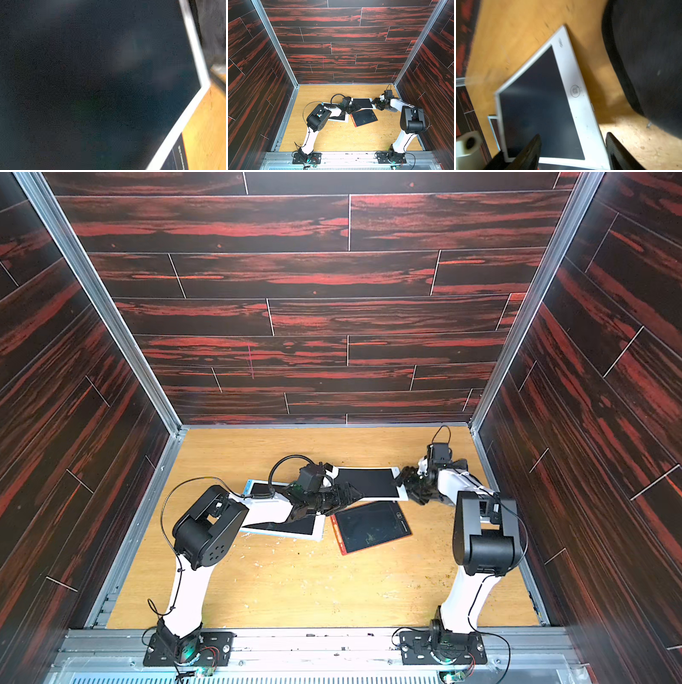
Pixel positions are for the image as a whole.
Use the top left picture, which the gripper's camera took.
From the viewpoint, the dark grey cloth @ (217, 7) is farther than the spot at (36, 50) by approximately 210 mm.
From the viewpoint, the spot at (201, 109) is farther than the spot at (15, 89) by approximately 241 mm.
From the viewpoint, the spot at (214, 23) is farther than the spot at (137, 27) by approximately 141 mm.
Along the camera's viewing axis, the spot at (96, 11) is 120 mm out.
